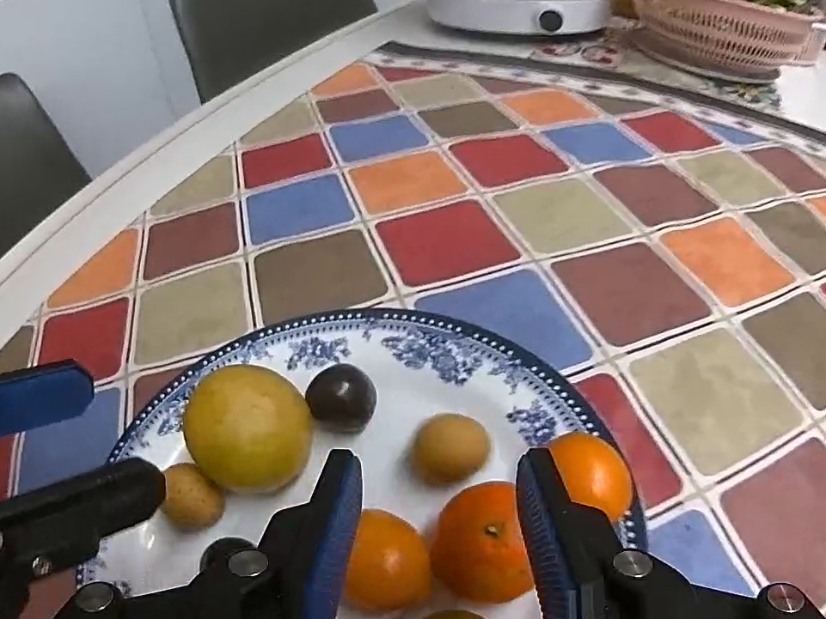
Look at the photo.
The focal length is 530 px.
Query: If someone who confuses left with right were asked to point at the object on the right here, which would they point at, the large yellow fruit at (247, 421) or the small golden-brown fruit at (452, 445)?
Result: the large yellow fruit
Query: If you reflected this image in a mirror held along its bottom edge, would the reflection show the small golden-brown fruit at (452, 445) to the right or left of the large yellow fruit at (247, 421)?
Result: right
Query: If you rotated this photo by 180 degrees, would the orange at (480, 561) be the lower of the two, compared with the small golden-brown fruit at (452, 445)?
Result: no
